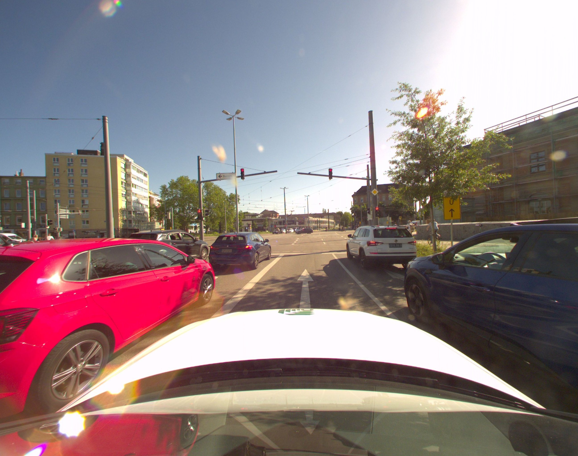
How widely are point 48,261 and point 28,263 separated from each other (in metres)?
0.33

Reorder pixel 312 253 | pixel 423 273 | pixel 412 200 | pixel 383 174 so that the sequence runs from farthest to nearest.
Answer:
pixel 312 253 → pixel 383 174 → pixel 412 200 → pixel 423 273

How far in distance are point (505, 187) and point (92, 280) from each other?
3968 centimetres

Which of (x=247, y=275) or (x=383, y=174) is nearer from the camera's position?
(x=247, y=275)

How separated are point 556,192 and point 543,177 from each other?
2.02m

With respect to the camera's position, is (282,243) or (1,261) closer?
(1,261)

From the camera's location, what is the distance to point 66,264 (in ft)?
6.75

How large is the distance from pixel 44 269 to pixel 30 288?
202 millimetres

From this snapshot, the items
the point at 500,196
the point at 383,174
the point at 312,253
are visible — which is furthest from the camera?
the point at 500,196

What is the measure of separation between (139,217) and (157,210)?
27.5 ft

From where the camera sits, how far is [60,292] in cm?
191

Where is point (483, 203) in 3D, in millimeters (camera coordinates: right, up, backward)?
(26527, 3159, -30163)

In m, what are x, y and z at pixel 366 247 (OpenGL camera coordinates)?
(2.62, -0.73, -7.77)

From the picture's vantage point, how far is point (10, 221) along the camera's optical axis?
5365 cm

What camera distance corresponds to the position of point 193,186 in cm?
6689

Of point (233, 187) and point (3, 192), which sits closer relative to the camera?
point (233, 187)

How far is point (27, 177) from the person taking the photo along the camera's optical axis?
5392cm

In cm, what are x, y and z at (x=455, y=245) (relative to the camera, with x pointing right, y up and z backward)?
(212, -24, -281)

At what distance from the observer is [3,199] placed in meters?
53.4

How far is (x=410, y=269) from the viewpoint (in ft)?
12.1

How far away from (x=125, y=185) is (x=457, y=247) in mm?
80331

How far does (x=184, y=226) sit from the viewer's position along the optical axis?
239ft

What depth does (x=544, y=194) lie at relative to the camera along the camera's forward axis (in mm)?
29189
